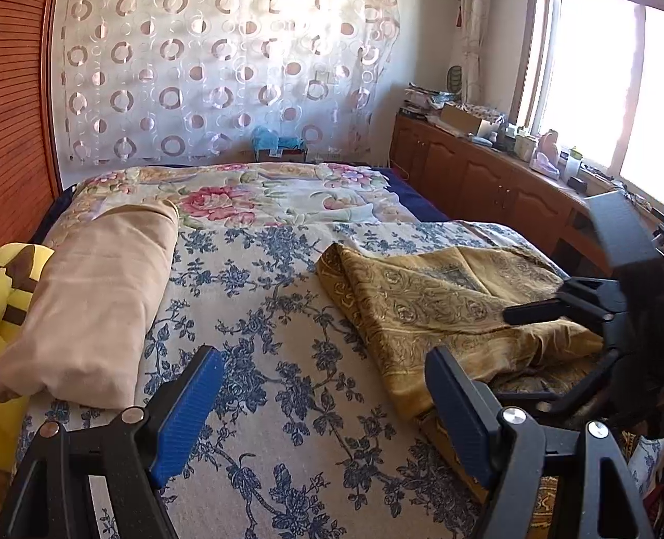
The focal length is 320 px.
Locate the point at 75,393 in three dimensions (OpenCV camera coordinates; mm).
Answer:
(-174, 85, 154)

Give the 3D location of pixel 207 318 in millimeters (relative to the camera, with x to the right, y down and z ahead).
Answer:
(-109, 43, 265)

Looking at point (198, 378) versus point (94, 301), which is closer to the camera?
point (198, 378)

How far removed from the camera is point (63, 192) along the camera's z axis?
883 millimetres

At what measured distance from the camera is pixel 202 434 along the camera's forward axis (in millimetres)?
181

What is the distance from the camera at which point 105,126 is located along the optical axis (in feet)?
4.712

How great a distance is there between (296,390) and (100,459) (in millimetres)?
179

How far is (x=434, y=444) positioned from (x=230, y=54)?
2.029 m

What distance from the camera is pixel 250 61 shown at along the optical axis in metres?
1.590

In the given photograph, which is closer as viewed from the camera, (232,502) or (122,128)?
(232,502)

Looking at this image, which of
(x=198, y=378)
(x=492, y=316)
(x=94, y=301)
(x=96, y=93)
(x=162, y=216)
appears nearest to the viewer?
(x=198, y=378)

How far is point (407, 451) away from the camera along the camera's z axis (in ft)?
0.637

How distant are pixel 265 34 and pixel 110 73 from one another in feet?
3.154

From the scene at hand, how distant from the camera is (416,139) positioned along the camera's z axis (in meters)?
1.993

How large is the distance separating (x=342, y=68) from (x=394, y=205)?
1.204m

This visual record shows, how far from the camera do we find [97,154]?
59.41 inches

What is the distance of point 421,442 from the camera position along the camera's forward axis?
0.201 metres

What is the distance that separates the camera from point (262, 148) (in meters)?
1.825

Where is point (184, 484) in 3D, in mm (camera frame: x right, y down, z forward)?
(-89, 131, 148)

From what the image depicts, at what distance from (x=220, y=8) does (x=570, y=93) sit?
6.854 feet

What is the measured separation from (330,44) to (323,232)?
6.092ft

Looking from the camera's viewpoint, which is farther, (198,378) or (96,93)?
(96,93)

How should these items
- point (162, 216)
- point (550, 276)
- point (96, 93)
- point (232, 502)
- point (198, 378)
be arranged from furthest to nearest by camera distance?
1. point (96, 93)
2. point (550, 276)
3. point (162, 216)
4. point (232, 502)
5. point (198, 378)
